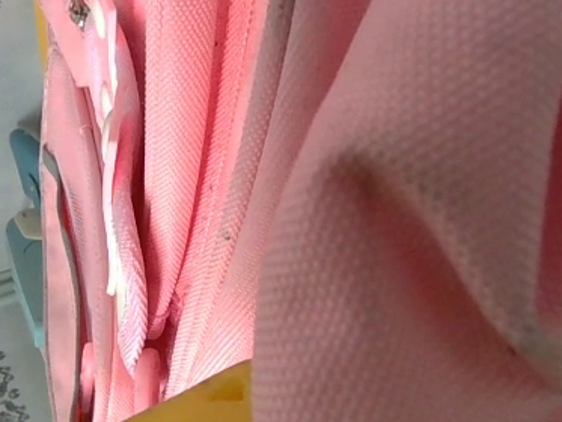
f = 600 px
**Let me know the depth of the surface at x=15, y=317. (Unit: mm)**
The surface at x=15, y=317 has a depth from the camera of 900 millimetres.

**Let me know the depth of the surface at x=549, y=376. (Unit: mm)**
The surface at x=549, y=376 has a depth from the camera of 61 millimetres.

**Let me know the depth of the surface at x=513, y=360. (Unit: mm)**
The surface at x=513, y=360 has a depth from the camera of 61 millimetres.

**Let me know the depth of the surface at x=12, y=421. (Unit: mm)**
The surface at x=12, y=421 has a depth from the camera of 832 millimetres.

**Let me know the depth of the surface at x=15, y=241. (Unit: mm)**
The surface at x=15, y=241 has a depth from the camera of 604 millimetres.

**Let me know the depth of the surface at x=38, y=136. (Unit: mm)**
The surface at x=38, y=136 has a depth from the camera of 629 millimetres.

